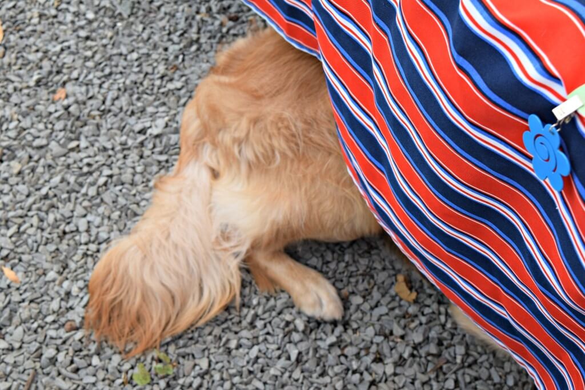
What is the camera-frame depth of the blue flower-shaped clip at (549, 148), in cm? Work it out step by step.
Edge pixels: (531, 114), (560, 191)
Real size across the view: about 12.9 cm
Apparent size = sqrt((560 - 531)^2 + (191 - 114)^2) = 82 px
Focal length: about 610 px
Depth = focal length * real size / apparent size = 610 * 12.9 / 82 = 96.0 cm
